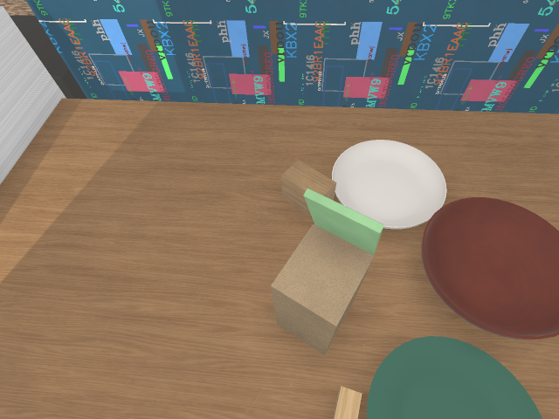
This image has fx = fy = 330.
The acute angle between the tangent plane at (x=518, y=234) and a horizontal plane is 52 degrees.
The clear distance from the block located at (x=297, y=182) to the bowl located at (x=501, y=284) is 0.14 m.
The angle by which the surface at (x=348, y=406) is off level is 0 degrees.
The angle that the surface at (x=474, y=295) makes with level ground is 1 degree.
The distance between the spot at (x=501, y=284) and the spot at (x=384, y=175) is 0.24 m.
